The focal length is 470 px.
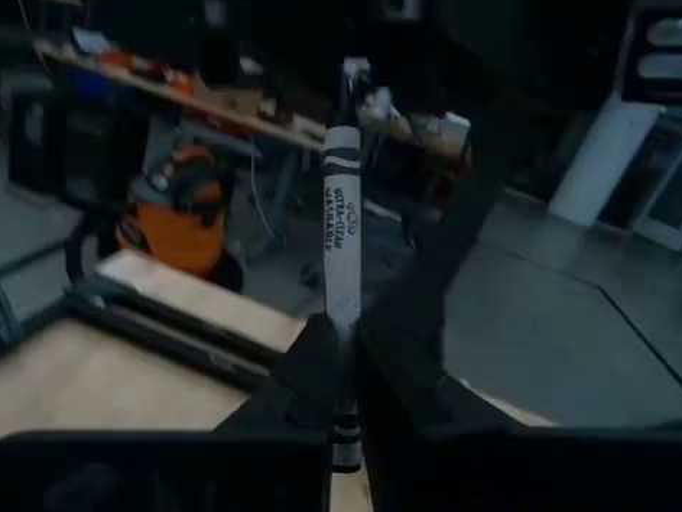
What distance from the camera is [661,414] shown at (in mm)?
2714

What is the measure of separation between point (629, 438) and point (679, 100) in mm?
145

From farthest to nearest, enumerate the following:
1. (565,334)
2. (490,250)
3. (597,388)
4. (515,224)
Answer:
(515,224) > (490,250) > (565,334) > (597,388)

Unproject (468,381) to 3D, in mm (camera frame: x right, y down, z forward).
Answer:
(625, 618, 2366)

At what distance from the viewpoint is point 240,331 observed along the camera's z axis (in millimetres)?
597

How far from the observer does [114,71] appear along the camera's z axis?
264.9 centimetres

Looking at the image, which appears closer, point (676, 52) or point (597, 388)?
point (676, 52)

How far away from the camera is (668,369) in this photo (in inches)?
130.76

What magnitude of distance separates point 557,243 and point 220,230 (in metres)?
4.24

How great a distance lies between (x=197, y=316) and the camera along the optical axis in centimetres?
58.2

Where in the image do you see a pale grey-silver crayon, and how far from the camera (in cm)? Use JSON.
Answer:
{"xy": [335, 211], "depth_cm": 10.8}

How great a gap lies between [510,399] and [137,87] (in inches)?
105.29

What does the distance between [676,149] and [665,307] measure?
1.97 m

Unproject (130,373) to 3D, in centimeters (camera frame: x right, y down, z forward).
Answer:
(-22.2, 12.5, 47.5)

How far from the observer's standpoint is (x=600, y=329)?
3.56 m

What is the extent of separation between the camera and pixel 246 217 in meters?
3.24

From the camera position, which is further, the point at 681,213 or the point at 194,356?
the point at 681,213

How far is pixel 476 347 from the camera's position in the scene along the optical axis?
2700mm
